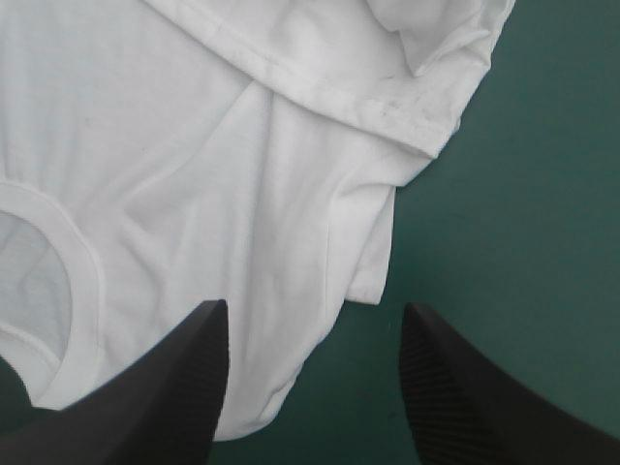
**Question:** Along the gripper's pointing direction, would the T-shirt at pixel x=201, y=150 lie beyond a 0.4 m advance? Yes or no?
**Answer:** No

**Question:** How much lateral travel brings the tool tip in line with the T-shirt at pixel x=201, y=150 in metres?
**Answer:** 0.072 m left

